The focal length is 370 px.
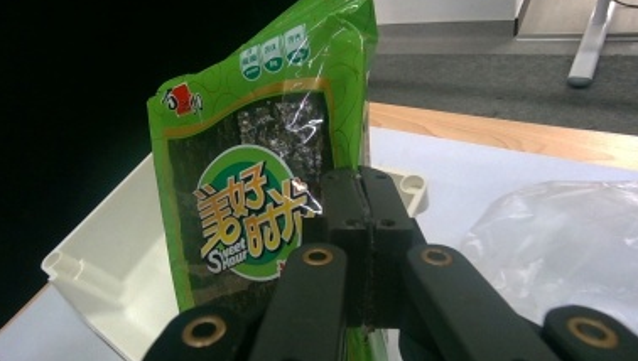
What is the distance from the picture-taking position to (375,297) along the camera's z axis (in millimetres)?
81

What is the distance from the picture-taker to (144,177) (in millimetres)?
391

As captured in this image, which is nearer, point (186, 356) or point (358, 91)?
point (186, 356)

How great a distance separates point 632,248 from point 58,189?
1077 millimetres

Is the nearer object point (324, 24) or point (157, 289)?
point (324, 24)

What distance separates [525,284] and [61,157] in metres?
1.005

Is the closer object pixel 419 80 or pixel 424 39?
pixel 419 80

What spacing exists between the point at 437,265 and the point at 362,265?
17mm

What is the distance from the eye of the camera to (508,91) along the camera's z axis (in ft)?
4.218

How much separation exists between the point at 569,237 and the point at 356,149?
0.193 metres

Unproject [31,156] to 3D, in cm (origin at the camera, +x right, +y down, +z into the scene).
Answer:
(-65.8, -5.6, 84.1)

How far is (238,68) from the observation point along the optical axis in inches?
4.76

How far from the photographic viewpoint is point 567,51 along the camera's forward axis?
132.5 centimetres

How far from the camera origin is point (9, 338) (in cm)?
39.6

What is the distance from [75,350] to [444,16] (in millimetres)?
1704

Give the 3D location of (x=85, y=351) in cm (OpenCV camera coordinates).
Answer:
(-22.4, 16.4, 35.3)

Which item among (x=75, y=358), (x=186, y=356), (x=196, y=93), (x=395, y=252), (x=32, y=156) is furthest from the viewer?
(x=32, y=156)

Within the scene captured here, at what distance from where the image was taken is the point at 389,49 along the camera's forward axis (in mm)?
1686

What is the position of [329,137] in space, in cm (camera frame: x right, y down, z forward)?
(0.3, -1.3, 11.1)

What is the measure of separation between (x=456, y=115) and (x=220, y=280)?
37.2 centimetres

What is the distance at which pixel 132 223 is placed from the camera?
0.387 metres

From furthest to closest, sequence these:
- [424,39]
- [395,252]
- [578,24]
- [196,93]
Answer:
[424,39] > [578,24] > [196,93] > [395,252]

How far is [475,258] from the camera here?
233 millimetres
